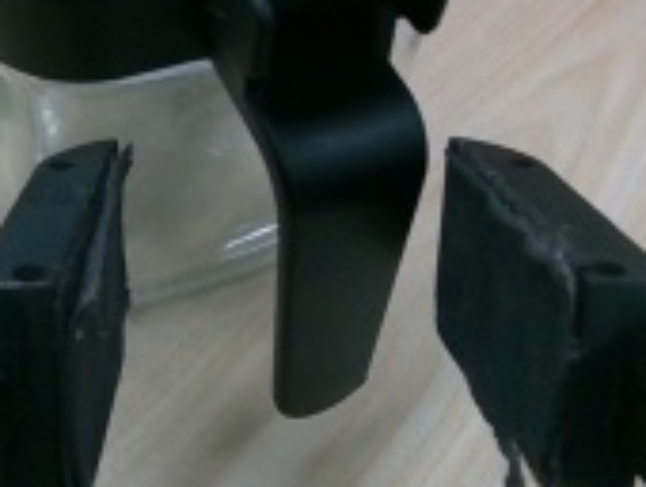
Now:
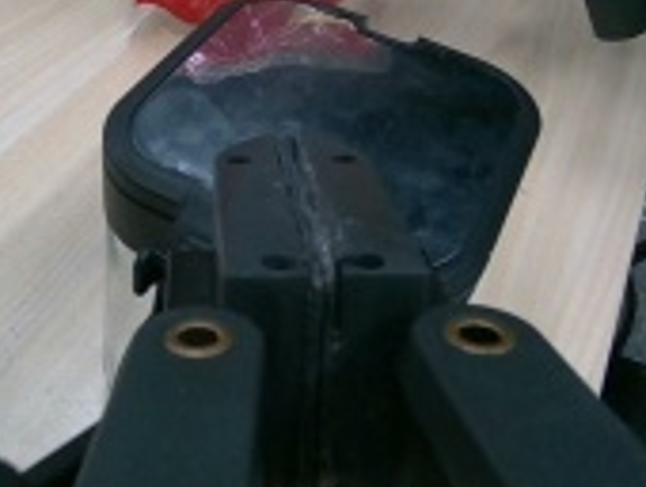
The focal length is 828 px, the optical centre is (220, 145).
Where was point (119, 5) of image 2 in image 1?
out of view
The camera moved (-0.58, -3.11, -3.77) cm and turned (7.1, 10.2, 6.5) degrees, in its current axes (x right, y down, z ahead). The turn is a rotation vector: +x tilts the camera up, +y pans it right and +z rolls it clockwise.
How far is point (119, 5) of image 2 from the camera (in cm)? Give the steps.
In image 1: out of view, so can't triangulate
Depth by eye ~ 33.7 cm
